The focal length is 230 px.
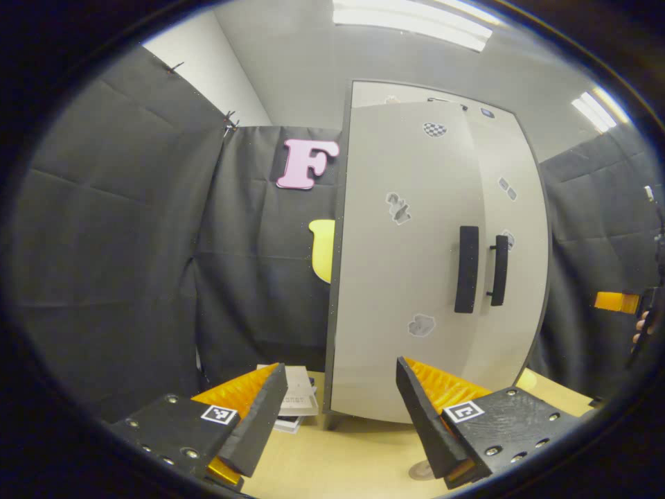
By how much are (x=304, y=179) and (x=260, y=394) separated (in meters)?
1.032

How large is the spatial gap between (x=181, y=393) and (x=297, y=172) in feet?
4.090

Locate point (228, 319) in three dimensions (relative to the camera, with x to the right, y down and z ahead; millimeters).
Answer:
(-472, 356, 879)

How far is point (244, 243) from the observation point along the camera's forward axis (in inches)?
35.89

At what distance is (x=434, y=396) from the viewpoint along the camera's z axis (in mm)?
82

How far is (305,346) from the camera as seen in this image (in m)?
0.875

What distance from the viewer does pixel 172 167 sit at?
677 mm

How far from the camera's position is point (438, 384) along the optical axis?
9.3cm

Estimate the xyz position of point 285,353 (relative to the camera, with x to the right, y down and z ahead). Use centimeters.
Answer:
(-21.3, 52.9, 87.6)

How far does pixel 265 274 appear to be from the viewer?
90.0 centimetres

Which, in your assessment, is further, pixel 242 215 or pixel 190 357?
pixel 242 215

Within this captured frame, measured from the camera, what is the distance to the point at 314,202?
0.964 meters

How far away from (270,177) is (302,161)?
178mm

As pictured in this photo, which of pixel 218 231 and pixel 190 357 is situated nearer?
pixel 190 357

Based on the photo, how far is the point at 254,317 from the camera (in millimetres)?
889

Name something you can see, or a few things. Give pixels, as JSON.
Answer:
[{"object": "worktop", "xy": [341, 461]}]

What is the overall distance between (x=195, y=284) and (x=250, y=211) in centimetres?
45.2

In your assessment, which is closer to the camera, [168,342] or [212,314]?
[168,342]
